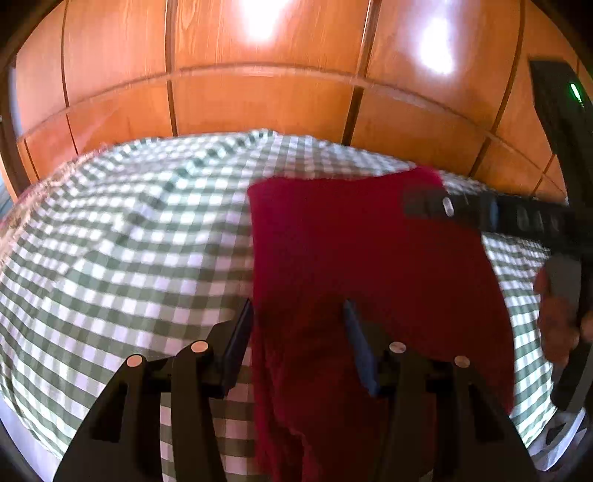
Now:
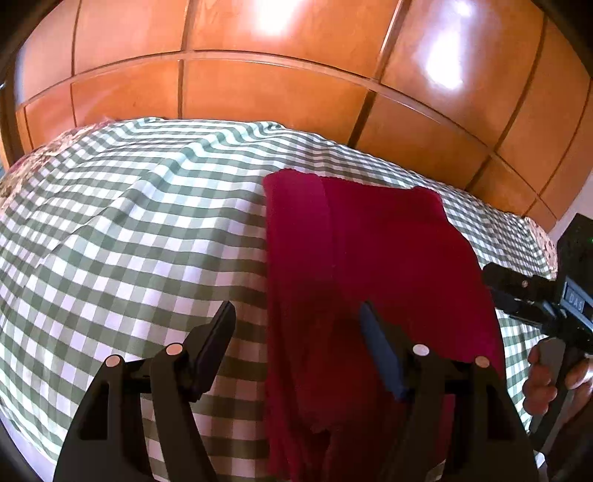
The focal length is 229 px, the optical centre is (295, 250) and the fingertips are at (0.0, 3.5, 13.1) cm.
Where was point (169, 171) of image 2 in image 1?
[164, 192]
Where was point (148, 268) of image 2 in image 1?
[149, 284]
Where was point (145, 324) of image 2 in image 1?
[147, 335]
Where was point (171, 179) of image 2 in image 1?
[166, 198]
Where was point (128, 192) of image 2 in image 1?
[128, 215]
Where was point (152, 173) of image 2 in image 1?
[148, 196]
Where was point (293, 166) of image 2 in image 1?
[283, 173]
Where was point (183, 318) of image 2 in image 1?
[181, 327]
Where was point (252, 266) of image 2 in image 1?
[243, 274]
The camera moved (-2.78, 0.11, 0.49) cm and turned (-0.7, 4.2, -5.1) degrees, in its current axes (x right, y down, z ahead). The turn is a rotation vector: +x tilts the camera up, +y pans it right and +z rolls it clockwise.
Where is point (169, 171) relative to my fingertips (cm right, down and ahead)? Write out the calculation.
In image 1: (164, 192)
Lens distortion: noticeable, but triangulation still works here
Without the rotation = (164, 192) rotated by (0.7, -4.2, 5.1) degrees = (146, 174)
Disparity in x = 146 − 169 = -23 px
Pixels from centre = 146 − 295 = -149 px
Depth = (focal length × move right − pixels from centre × move ahead) ÷ disparity = (229 × (-2.78) − (-149) × 0.49) ÷ (-23) = (-636.62 − (-73.01)) ÷ (-23) = -563.61 ÷ (-23) = 24.5 cm
Right of the camera ≈ -16.0 cm
Down from the camera ≈ -9.9 cm
From the fingertips = (right, down, depth) − fingertips = (-16.0, -9.9, 24.5) − (0.0, 3.5, 13.1) = (-16.0, -13.4, 11.4) cm
Between the fingers? no
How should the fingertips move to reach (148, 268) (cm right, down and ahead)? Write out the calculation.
In image 1: (149, 284)
Lens distortion: too large to triangulate
Estimated depth ≈ 17.6 cm
Right of the camera ≈ -13.4 cm
Down from the camera ≈ 1.7 cm
From the fingertips = (right, down, depth) − fingertips = (-13.4, 1.7, 17.6) − (0.0, 3.5, 13.1) = (-13.4, -1.8, 4.5) cm
Between the fingers? no
